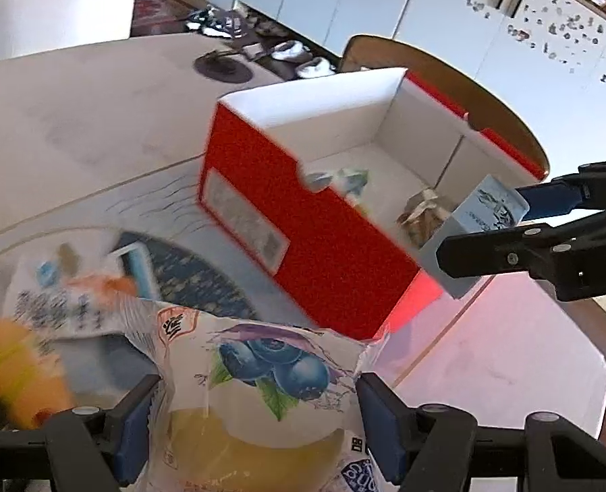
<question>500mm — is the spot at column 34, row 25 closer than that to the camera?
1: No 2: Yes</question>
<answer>1</answer>
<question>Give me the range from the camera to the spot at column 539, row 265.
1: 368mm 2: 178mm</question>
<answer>2</answer>
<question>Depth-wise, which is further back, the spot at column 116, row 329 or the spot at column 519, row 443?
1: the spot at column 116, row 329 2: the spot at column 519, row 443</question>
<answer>1</answer>
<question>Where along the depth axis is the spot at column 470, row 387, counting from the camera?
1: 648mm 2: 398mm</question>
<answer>2</answer>
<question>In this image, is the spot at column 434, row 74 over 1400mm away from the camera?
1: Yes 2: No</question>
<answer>2</answer>
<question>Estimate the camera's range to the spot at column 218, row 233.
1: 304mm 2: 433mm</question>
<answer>2</answer>
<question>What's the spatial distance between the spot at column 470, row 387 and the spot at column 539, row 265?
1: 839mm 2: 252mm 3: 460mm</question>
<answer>2</answer>
